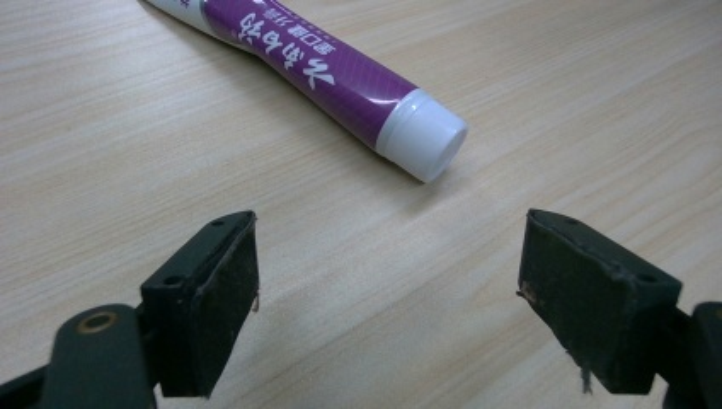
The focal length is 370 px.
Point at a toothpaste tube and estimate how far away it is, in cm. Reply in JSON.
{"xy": [377, 104], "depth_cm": 13.5}
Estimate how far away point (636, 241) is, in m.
0.14
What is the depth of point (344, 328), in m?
0.12
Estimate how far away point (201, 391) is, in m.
0.07
